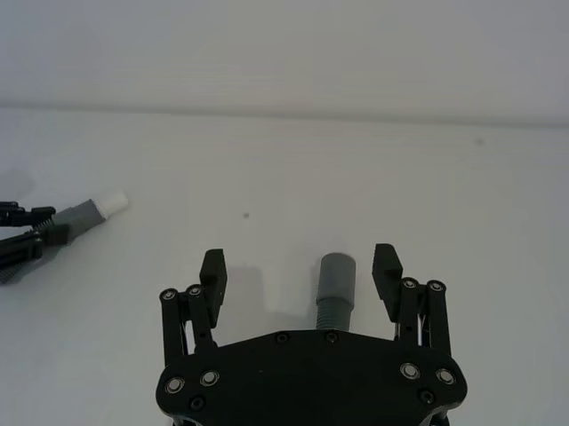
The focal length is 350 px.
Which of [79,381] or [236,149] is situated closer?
[79,381]

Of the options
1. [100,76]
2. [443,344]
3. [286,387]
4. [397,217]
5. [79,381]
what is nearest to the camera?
[286,387]

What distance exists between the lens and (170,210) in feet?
1.148

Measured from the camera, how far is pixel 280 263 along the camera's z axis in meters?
0.309

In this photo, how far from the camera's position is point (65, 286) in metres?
0.299

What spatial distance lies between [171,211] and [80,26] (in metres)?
0.248

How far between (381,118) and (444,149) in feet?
0.283

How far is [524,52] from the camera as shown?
35.4cm

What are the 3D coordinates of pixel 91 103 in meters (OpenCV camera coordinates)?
(-0.271, -0.152, 0.481)

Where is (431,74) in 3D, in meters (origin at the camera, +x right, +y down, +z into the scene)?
(0.162, -0.154, 0.386)

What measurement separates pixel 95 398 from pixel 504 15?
1.566 ft

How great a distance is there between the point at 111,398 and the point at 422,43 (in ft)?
1.385

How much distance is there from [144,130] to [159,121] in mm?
25

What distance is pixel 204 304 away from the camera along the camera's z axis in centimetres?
14.6

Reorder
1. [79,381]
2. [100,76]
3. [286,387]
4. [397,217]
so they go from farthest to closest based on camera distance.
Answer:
[100,76]
[397,217]
[79,381]
[286,387]

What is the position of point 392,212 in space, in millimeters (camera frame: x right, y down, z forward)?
(104, 0, 342)

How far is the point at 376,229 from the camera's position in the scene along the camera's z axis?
0.329m

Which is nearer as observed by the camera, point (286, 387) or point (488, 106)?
point (286, 387)

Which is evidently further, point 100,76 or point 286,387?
point 100,76

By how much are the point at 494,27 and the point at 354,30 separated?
0.446 ft

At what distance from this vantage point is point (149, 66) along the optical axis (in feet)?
1.395

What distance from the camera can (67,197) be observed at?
36.7cm

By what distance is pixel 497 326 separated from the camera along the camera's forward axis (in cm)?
27.1
